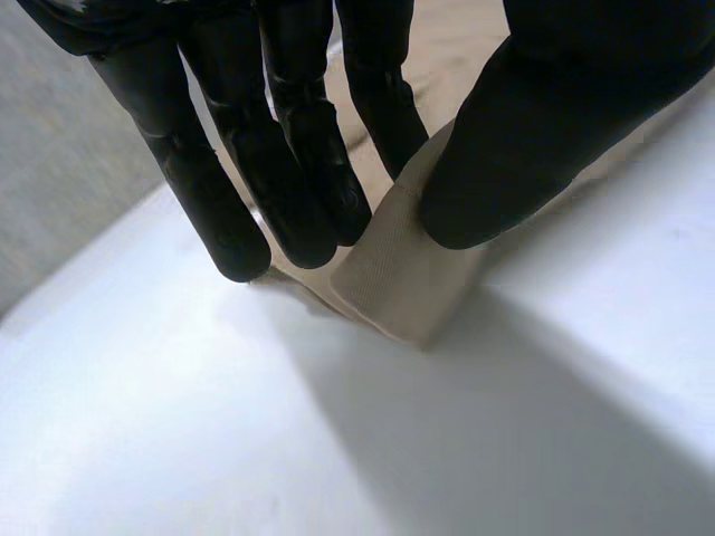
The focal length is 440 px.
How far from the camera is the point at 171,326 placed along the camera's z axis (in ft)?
1.291

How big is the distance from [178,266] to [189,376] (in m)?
0.161

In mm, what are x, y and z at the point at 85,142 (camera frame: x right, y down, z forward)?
(-351, -167, 559)

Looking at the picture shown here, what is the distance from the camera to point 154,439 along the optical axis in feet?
1.014

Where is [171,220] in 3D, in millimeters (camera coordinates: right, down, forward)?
(-232, -64, 543)

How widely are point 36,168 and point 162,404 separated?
410 millimetres

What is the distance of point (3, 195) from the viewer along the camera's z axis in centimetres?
54.6

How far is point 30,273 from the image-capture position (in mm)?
588

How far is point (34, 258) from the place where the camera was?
584mm

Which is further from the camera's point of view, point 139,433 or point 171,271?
point 171,271

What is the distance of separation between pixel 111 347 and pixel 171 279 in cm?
8.5

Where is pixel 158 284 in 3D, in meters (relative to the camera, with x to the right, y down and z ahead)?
(-0.207, 0.013, 0.451)

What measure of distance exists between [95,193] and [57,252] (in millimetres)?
98

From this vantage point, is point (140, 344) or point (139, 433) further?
point (140, 344)

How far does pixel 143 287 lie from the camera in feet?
1.496

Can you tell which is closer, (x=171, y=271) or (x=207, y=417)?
(x=207, y=417)

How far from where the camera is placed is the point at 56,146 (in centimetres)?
54.9

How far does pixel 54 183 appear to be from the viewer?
56.2cm

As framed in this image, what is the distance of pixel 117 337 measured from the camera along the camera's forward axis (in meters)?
0.409

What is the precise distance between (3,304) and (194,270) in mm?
341

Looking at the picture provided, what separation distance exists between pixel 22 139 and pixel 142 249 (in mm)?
207
